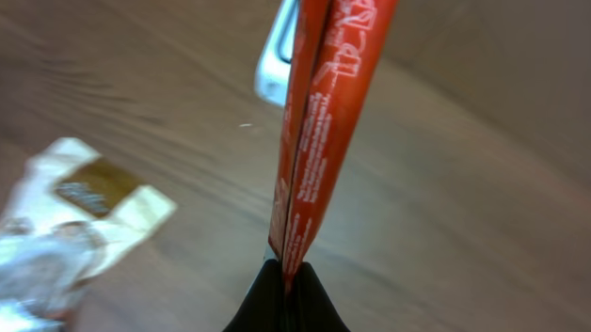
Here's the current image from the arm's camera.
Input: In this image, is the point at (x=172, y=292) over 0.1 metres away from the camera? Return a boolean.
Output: true
